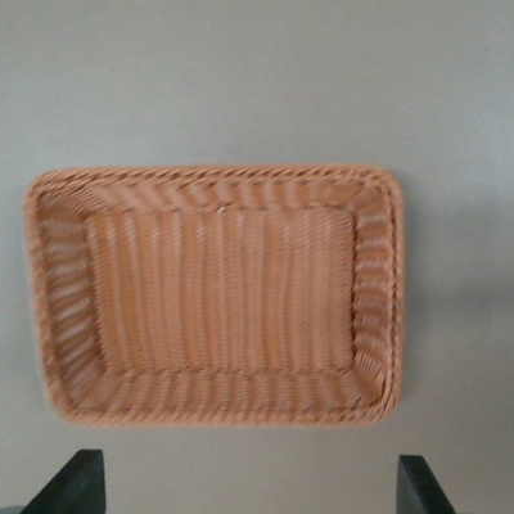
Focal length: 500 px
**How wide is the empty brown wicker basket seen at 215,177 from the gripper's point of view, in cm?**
My estimate is 24.1 centimetres.

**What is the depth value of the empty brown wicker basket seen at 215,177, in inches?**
Approximately 17.5 inches.

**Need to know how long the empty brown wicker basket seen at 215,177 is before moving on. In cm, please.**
Looks like 34.2 centimetres.

